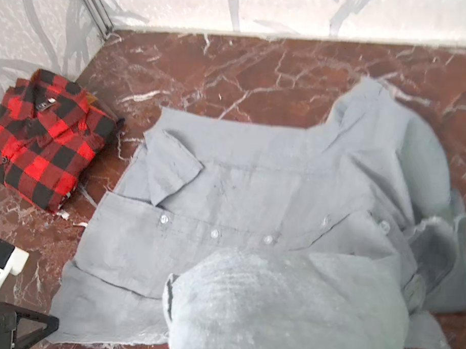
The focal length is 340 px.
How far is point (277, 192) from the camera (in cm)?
48.0
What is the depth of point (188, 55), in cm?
72.9
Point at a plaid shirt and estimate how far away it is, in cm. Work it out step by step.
Location: (50, 128)
Edge pixels: (8, 186), (78, 84)
Apparent span = √((78 − 8)² + (186 − 84)²) = 124 px
Actual span ≈ 22.0 cm
Distance = focal length × actual span ÷ apparent span = 340 × 22.0 ÷ 124 = 60.3 cm
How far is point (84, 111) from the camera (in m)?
0.640
